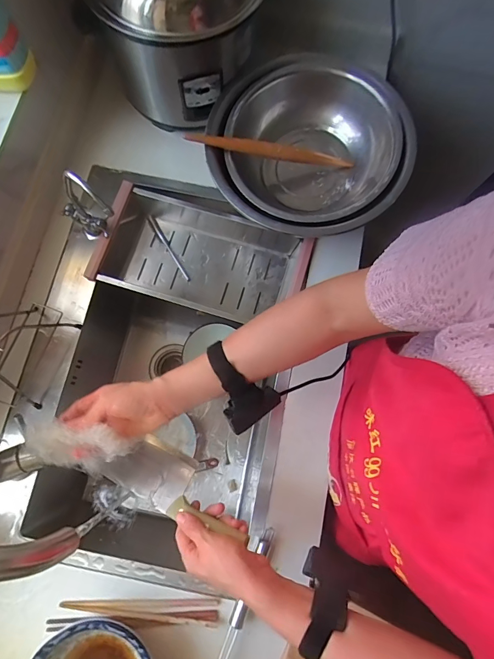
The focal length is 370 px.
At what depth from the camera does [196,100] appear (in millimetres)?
640

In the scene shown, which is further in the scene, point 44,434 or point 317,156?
point 317,156

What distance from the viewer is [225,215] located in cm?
70.9

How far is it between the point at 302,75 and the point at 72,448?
70.2 centimetres

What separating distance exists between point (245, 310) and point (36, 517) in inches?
20.99

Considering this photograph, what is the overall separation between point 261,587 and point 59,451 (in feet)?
0.935

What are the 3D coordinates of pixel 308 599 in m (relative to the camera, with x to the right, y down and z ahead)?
(0.066, 0.287, 0.390)

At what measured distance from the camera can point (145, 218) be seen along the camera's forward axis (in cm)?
75.5

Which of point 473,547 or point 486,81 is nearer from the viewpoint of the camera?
point 473,547

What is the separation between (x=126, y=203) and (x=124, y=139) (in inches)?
5.75

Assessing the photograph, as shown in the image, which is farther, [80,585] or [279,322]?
[80,585]

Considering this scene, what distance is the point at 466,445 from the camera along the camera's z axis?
235 mm

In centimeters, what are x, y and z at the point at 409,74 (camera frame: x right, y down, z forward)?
(35.9, -56.3, 81.3)

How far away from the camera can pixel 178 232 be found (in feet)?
2.537

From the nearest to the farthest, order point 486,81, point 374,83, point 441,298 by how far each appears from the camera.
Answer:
point 441,298
point 374,83
point 486,81

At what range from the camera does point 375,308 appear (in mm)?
337

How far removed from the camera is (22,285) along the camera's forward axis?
0.664 m

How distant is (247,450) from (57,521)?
386 millimetres

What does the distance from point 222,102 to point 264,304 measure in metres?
0.365

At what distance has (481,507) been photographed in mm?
224

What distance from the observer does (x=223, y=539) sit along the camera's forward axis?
1.415 feet

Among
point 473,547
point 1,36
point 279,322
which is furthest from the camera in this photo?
point 1,36

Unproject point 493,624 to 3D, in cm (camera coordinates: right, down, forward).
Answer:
(14.8, 17.6, 22.0)
